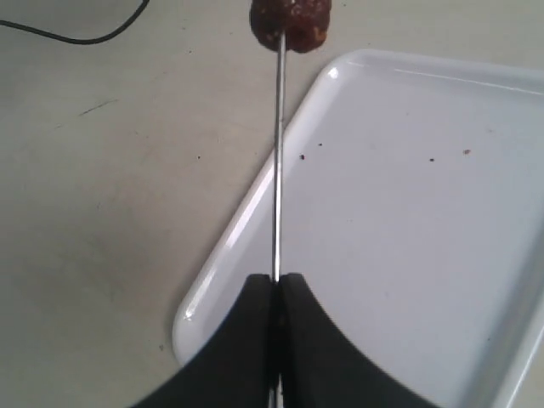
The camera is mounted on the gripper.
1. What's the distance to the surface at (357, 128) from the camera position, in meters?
~0.297m
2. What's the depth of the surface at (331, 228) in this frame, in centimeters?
~27.2cm
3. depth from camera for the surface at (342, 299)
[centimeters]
~24.9cm
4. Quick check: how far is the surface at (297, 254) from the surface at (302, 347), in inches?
~7.7in
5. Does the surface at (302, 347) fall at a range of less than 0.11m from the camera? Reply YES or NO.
YES
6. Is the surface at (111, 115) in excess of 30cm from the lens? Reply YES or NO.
YES
